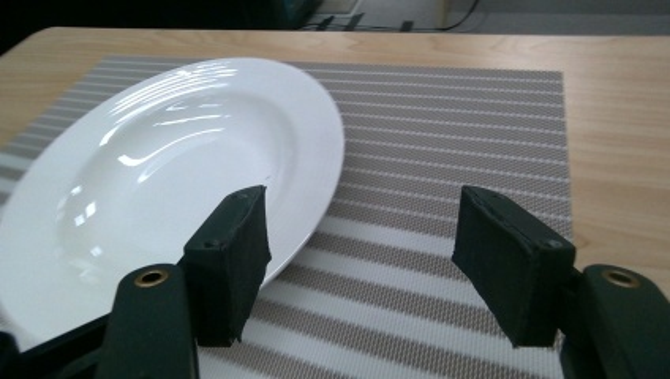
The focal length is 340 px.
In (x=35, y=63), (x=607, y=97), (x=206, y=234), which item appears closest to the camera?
(x=206, y=234)

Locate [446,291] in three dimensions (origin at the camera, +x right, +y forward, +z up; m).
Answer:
(0.056, 0.170, -0.051)

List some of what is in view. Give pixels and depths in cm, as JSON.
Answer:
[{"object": "placemat", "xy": [443, 135], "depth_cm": 23.1}, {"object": "plate", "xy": [174, 166], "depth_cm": 24.7}]

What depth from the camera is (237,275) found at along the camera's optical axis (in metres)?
0.074

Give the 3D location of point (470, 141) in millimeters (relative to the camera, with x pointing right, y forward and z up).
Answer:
(88, 223, 31)

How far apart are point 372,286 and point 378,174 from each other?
0.074m

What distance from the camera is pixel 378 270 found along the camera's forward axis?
183 millimetres

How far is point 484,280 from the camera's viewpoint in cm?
8.7

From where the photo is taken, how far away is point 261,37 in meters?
0.352

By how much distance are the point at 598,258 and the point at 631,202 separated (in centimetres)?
4.1

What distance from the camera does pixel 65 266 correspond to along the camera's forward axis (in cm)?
18.8

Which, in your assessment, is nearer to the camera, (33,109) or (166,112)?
(166,112)

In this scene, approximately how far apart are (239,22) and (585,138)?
1393 millimetres

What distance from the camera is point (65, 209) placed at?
0.214m

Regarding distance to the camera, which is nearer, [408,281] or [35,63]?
[408,281]

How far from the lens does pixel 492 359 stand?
0.150 meters

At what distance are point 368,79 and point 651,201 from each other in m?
0.196

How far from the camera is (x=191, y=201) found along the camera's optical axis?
227mm
